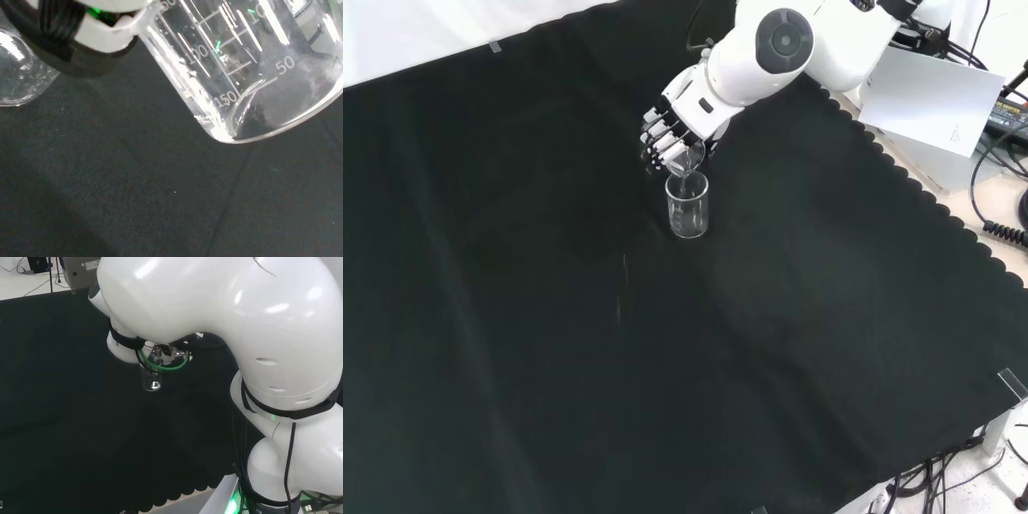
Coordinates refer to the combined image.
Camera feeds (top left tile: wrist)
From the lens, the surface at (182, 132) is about 29.7 cm away.
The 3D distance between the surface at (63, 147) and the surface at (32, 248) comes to 6.4 cm.
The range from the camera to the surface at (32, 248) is 18.0 cm.
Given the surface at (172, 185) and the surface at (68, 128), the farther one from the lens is the surface at (172, 185).
